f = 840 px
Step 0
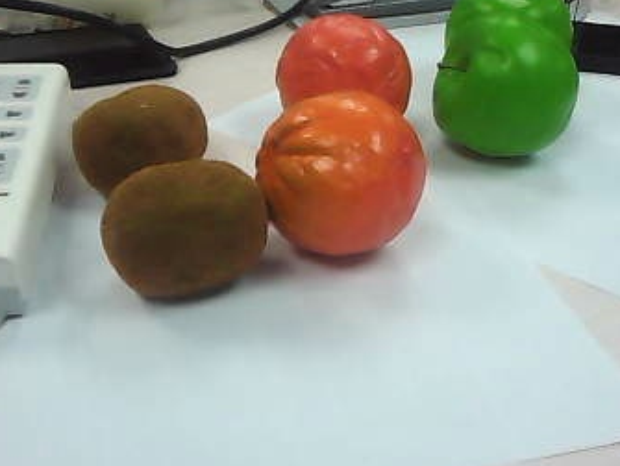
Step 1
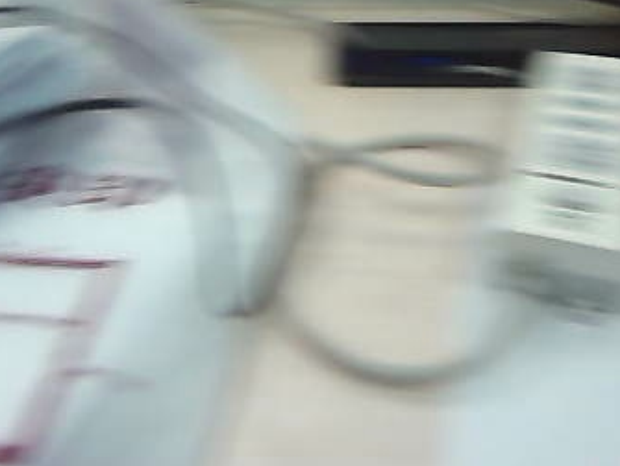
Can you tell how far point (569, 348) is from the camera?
331 millimeters

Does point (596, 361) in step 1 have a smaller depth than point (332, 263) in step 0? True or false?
True

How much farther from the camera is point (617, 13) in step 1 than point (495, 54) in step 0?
141 millimeters

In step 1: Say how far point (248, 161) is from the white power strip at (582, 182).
149 millimeters

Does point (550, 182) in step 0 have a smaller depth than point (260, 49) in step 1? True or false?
True

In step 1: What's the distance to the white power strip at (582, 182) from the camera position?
366 millimeters

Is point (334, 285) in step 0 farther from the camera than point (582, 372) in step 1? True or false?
True

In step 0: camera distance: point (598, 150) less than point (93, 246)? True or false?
False

